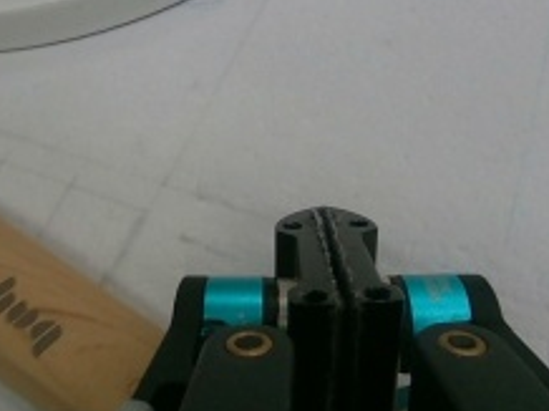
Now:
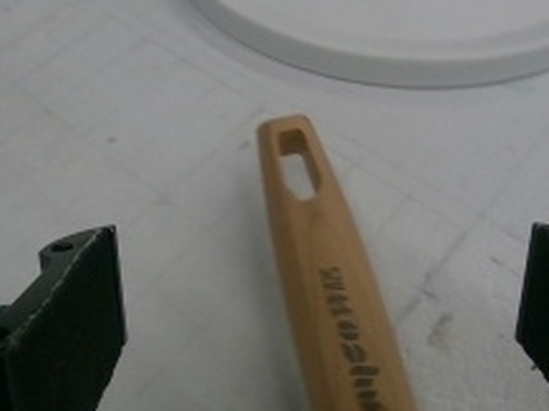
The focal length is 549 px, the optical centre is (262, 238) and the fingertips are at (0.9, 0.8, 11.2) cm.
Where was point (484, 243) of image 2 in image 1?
[170, 219]
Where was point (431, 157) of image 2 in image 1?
[100, 123]
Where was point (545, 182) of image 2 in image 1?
[240, 117]
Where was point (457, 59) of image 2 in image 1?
out of view
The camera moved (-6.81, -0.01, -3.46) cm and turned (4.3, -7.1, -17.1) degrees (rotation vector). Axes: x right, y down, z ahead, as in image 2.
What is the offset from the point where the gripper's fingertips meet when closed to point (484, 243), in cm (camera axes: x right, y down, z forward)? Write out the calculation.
Same point in image 1: (170, 219)
Lens distortion: small
Corrected for the turn = (170, 219) rotated by (-4.3, 7.1, 17.1) degrees = (241, 244)
Parallax in x = 241 - 484 = -243 px
Pixels from centre = 241 - 262 = -21 px
Depth = (focal length * move right - pixels from centre * move ahead) / parallax = (549 * (-6.81) - (-21) * (-3.46)) / (-243) = (-3738.69 - 72.66) / (-243) = -3811.35 / (-243) = 15.7 cm
Right of the camera = (x - centre x) * depth / focal length = (484 - 262) * 15.7 / 549 = 6.3 cm
Down from the camera = (y - centre y) * depth / focal length = (243 - 238) * 15.7 / 549 = 0.1 cm
Offset = (right, down, depth) - fingertips = (6.3, 0.1, 15.7) - (0.9, 0.8, 11.2) = (5.4, -0.7, 4.5) cm
Between the fingers? no
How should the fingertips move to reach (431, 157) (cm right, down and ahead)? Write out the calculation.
Same point in image 1: (100, 123)
Lens distortion: small
Corrected for the turn = (100, 123) rotated by (-4.3, 7.1, 17.1) degrees = (206, 136)
Parallax in x = 206 - 431 = -225 px
Pixels from centre = 206 - 262 = -56 px
Depth = (focal length * move right - pixels from centre * move ahead) / parallax = (549 * (-6.81) - (-56) * (-3.46)) / (-225) = (-3738.69 - 193.76) / (-225) = -3932.45 / (-225) = 17.5 cm
Right of the camera = (x - centre x) * depth / focal length = (431 - 262) * 17.5 / 549 = 5.4 cm
Down from the camera = (y - centre y) * depth / focal length = (157 - 238) * 17.5 / 549 = -2.6 cm
Offset = (right, down, depth) - fingertips = (5.4, -2.6, 17.5) - (0.9, 0.8, 11.2) = (4.5, -3.4, 6.3) cm
Between the fingers? no
